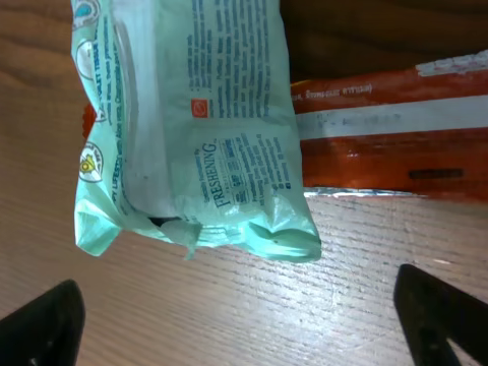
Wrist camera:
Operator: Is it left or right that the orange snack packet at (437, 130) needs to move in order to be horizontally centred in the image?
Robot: left
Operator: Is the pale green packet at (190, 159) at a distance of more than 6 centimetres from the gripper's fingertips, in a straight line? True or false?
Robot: false
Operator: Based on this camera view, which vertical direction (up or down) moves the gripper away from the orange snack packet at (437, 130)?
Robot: down
